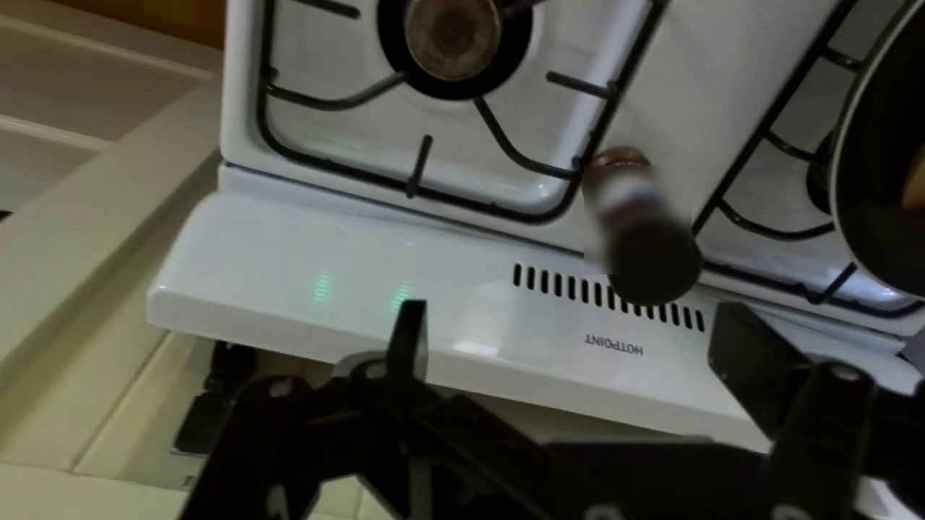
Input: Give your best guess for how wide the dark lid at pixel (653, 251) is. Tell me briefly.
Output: Roughly 47 mm.
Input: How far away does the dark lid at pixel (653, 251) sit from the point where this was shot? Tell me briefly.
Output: It's 278 mm away.
